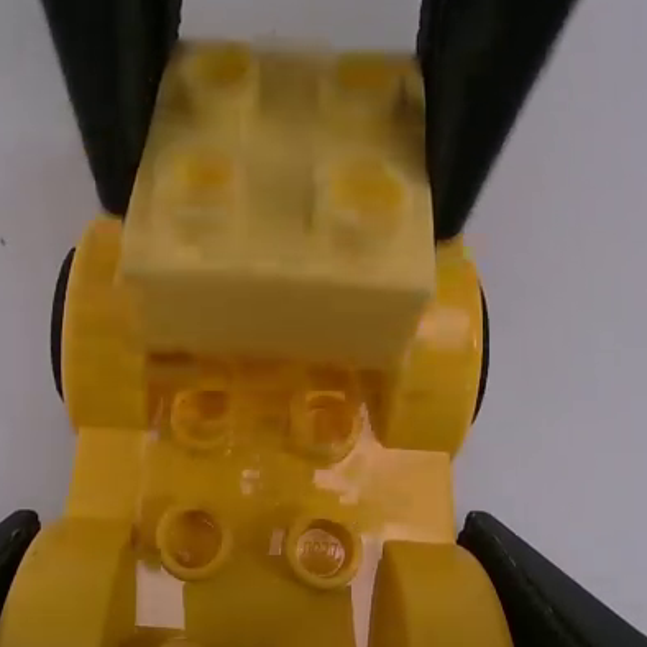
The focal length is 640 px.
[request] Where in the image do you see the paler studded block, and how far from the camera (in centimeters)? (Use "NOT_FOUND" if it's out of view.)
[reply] column 278, row 191, 7.1 cm
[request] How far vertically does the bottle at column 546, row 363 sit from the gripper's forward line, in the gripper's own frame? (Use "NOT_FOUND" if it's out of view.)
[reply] NOT_FOUND
